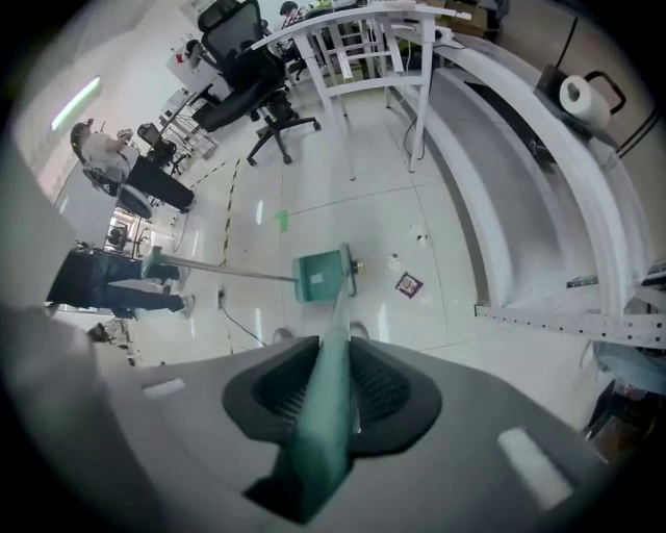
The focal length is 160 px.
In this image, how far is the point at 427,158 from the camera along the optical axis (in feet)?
2.50

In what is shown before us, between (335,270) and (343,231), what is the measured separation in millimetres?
210

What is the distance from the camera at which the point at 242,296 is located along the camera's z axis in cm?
93.8

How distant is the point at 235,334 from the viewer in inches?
35.77

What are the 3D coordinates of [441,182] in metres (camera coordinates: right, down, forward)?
(0.585, -0.442, 0.714)

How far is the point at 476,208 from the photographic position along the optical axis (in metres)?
0.50

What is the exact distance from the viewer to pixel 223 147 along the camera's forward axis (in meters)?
1.50

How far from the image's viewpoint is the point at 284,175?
1.03 m

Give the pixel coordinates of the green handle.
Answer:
(324, 400)

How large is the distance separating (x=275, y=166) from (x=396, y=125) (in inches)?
37.82

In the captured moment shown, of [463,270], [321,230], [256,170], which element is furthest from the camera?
[256,170]

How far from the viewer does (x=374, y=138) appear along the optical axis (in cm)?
88.5

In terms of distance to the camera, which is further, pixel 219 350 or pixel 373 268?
pixel 219 350

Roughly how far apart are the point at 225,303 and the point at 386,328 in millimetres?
1071

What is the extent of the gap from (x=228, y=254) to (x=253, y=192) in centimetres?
52.1

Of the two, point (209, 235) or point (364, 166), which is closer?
point (364, 166)

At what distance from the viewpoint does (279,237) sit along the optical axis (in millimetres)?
932

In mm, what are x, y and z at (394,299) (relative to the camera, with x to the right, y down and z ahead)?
(275, 169, 692)
